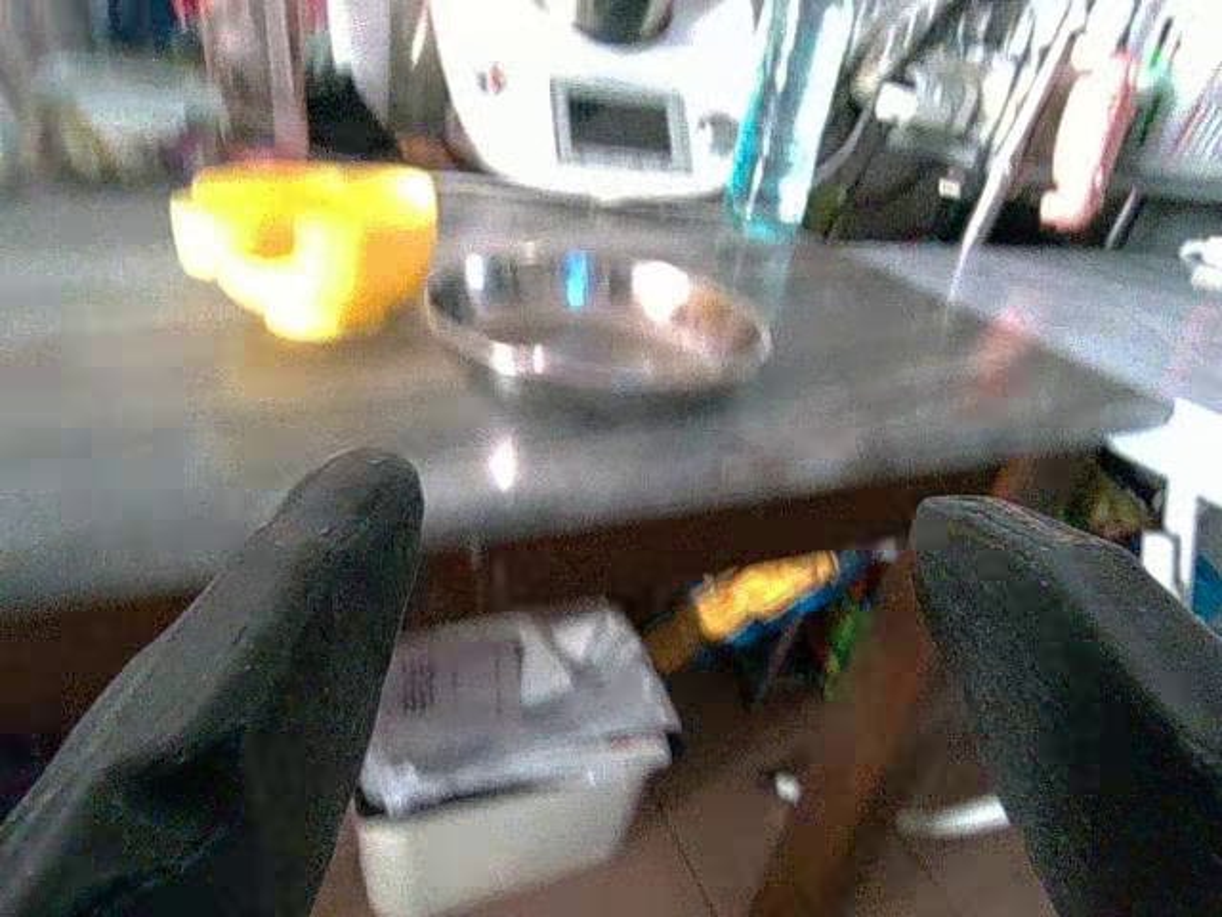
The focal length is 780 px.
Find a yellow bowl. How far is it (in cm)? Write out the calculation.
Pixel: (319, 247)
Edge pixels: (178, 253), (432, 253)
Span in the image = 432 − 178 = 254 px
True span ≈ 10.6 cm
Distance = focal length × true span ÷ span in the image = 780 × 10.6 ÷ 254 = 32.6 cm
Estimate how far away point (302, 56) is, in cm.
70.5
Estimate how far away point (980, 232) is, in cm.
80.4
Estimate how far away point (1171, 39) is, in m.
0.829
